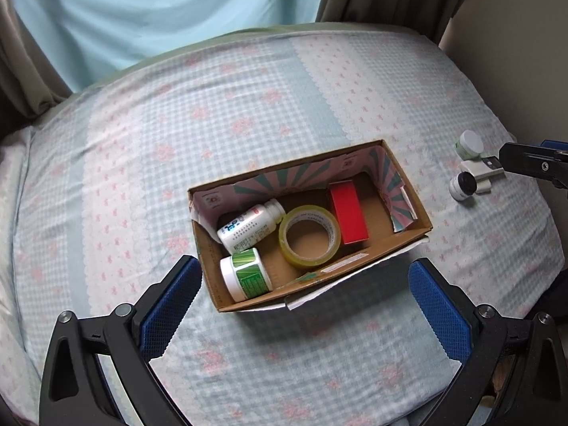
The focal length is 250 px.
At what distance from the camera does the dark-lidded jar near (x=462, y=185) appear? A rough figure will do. 43 centimetres.
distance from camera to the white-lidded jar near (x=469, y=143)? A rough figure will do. 47 centimetres.
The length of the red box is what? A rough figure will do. 10 centimetres.
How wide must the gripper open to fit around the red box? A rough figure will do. 4 centimetres.
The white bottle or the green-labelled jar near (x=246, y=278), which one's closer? The green-labelled jar.
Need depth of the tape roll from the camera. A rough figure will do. 40 centimetres.
